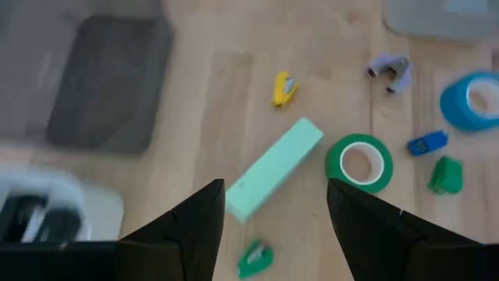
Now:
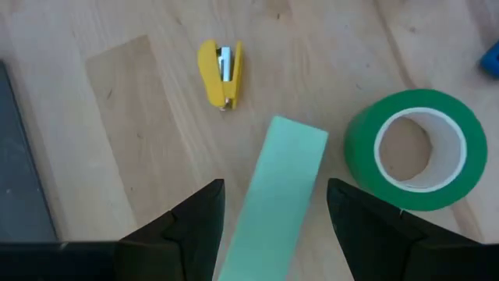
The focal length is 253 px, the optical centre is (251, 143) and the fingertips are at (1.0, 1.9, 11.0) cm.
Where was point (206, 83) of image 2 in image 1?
[275, 89]
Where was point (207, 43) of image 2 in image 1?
[283, 72]
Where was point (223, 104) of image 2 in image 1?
[278, 103]
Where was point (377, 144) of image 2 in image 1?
[342, 153]
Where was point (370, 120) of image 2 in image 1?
[343, 141]
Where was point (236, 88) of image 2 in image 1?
[288, 99]
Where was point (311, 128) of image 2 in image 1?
[316, 128]
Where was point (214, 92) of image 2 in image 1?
[277, 95]
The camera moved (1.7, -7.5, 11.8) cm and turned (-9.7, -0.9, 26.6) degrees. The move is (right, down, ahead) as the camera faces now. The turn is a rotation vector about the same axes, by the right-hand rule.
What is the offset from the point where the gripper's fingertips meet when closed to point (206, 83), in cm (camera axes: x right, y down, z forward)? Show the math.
Match in image 1: (275, 89)
Lens distortion: small
With the camera's turn undone = (275, 89) rotated by (9.7, 0.9, -26.6) degrees = (242, 37)
Parallax in y = 37 - 83 = -46 px
Pixels from centre = 37 - 143 = -106 px
Depth = (focal length * move down - pixels from centre * move ahead) / parallax = (253 * (-7.5) - (-106) * 11.8) / (-46) = (-1897.5 - (-1250.8)) / (-46) = -646.7 / (-46) = 14.1 cm
Right of the camera = (x - centre x) * depth / focal length = (206 - 251) * 14.1 / 253 = -2.5 cm
Down from the camera = (y - centre y) * depth / focal length = (83 - 143) * 14.1 / 253 = -3.3 cm
From the fingertips = (right, down, depth) - fingertips = (-2.5, -3.3, 14.1) - (1.0, 1.9, 11.0) = (-3.5, -5.2, 3.1) cm
Between the fingers? no
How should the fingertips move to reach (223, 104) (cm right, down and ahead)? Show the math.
Match in image 1: (278, 103)
Lens distortion: small
With the camera's turn undone = (278, 103) rotated by (9.7, 0.9, -26.6) degrees = (251, 50)
Parallax in y = 50 - 104 = -54 px
Pixels from centre = 50 - 143 = -93 px
Depth = (focal length * move down - pixels from centre * move ahead) / parallax = (253 * (-7.5) - (-93) * 11.8) / (-54) = (-1897.5 - (-1097.4)) / (-54) = -800.1 / (-54) = 14.8 cm
Right of the camera = (x - centre x) * depth / focal length = (223 - 251) * 14.8 / 253 = -1.6 cm
Down from the camera = (y - centre y) * depth / focal length = (104 - 143) * 14.8 / 253 = -2.3 cm
From the fingertips = (right, down, depth) - fingertips = (-1.6, -2.3, 14.8) - (1.0, 1.9, 11.0) = (-2.6, -4.2, 3.8) cm
Between the fingers? no
